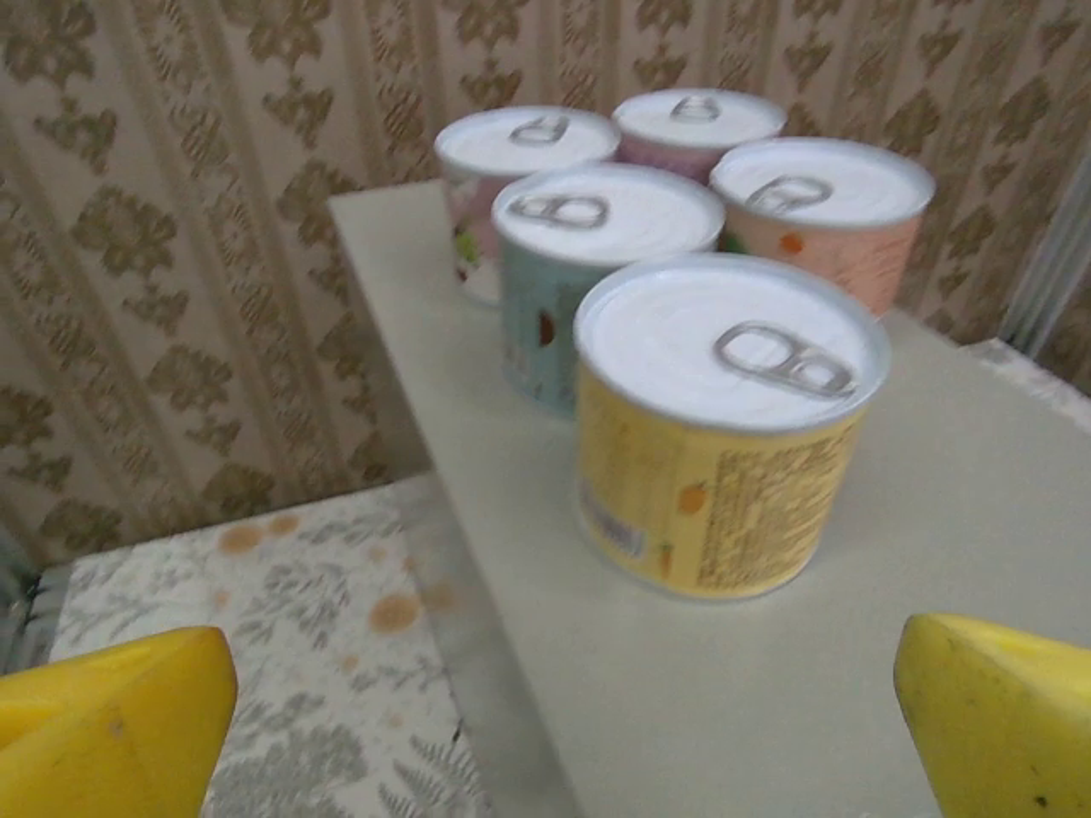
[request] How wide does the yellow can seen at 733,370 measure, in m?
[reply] 0.068 m
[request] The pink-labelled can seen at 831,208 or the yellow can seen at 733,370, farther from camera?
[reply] the pink-labelled can
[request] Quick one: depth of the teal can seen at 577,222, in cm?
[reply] 21.5 cm
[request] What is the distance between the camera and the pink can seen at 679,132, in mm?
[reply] 280 mm
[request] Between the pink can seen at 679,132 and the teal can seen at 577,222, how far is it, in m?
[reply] 0.098 m
